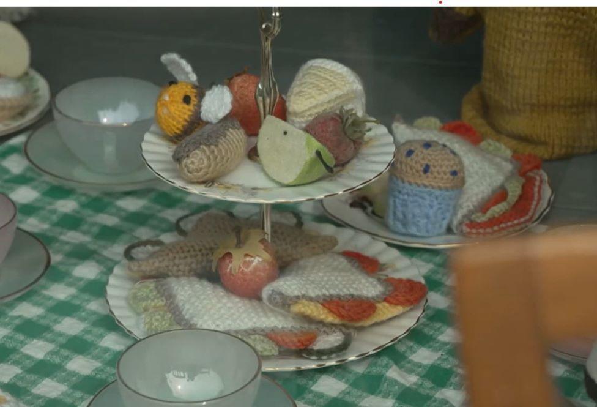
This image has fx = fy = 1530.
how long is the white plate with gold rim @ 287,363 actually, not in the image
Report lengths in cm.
I'd say 21 cm.
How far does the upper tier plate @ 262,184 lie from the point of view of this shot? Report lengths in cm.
98 cm, roughly.
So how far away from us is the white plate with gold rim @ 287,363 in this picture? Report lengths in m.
0.97 m or so.
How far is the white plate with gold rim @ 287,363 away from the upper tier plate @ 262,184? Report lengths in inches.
I'd say 5 in.
